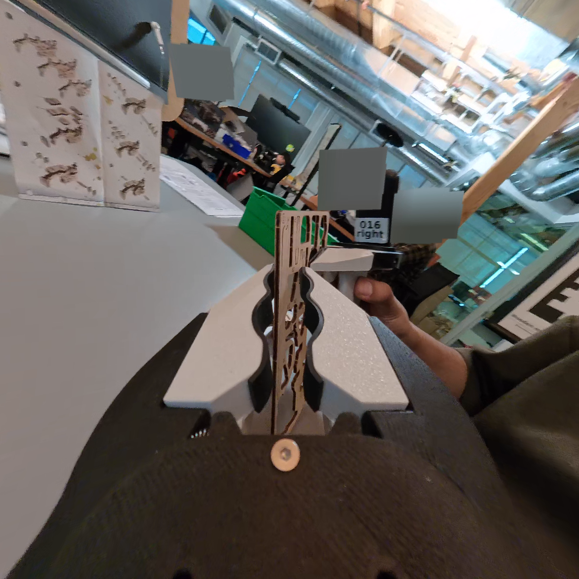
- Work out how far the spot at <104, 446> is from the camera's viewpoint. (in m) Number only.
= 0.055
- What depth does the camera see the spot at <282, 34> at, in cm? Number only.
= 463.7
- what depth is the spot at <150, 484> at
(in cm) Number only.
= 4.6
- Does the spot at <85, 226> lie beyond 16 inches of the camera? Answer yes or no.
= no
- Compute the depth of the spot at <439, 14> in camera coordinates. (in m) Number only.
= 3.101
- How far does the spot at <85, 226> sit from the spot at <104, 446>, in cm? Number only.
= 30.7
